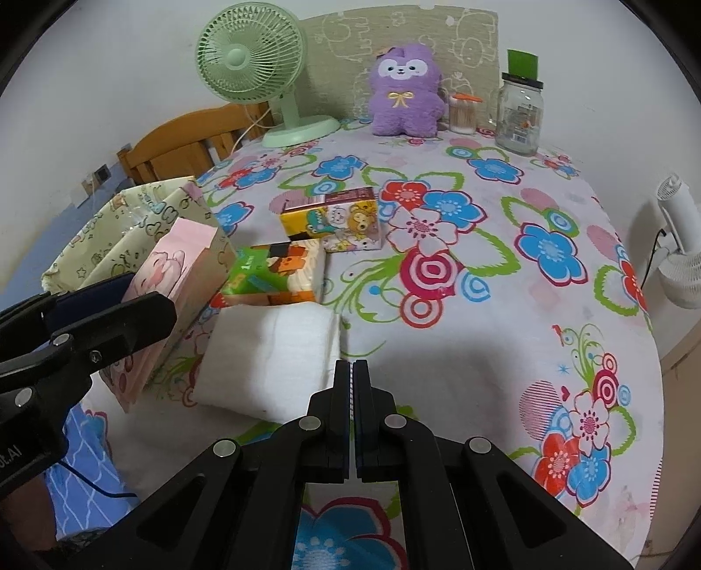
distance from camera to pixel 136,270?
Roughly 14.2 cm from the viewpoint.

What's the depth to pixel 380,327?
About 17.7 cm.

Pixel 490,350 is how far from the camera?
15.3 cm or so.

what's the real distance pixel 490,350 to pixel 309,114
Approximately 67.1 cm.

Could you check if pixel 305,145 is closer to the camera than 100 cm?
yes

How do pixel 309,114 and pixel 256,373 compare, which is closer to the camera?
Pixel 256,373 is in front.

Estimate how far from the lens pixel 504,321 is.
Somewhere near 16.4 cm.

